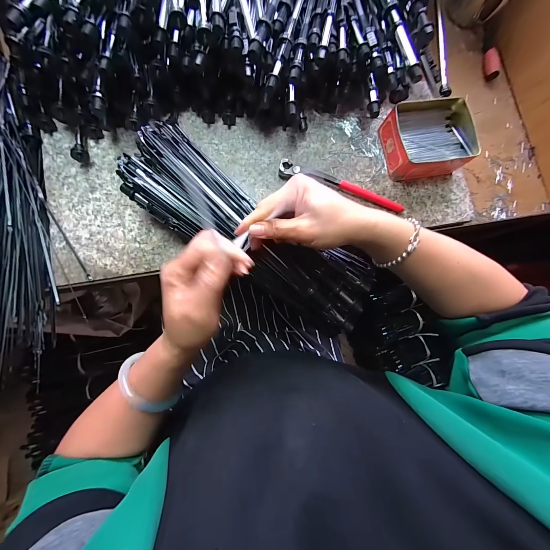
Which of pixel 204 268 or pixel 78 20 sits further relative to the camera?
pixel 78 20

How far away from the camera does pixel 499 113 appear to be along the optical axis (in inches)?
17.76

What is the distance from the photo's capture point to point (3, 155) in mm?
313

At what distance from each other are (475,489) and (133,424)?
1.004 ft

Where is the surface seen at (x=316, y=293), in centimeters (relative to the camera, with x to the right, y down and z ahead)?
(4.8, 2.1, 28.4)

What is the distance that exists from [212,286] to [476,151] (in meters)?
0.428

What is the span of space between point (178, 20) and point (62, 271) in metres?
0.330

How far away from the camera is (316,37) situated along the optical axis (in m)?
0.287

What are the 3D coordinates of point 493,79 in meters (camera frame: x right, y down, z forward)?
(0.412, -0.368, 0.452)

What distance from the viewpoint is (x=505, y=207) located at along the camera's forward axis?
1.410ft

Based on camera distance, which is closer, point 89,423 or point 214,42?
point 89,423

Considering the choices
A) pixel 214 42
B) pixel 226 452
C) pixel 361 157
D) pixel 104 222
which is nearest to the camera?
pixel 226 452

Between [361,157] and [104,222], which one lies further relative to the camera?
[361,157]

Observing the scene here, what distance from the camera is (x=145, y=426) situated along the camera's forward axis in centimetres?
26.9

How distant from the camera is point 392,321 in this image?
0.937 m

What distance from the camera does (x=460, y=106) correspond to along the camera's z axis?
1.211 feet

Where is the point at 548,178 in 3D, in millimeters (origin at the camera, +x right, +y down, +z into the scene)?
(501, -176, 440)

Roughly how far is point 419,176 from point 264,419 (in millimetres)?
407

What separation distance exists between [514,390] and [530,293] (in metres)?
0.098

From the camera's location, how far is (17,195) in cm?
31.7

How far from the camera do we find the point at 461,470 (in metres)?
0.171

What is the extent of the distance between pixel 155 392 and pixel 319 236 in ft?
0.731

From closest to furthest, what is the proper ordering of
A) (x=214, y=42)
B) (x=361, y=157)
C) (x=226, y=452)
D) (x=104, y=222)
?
(x=226, y=452), (x=214, y=42), (x=104, y=222), (x=361, y=157)
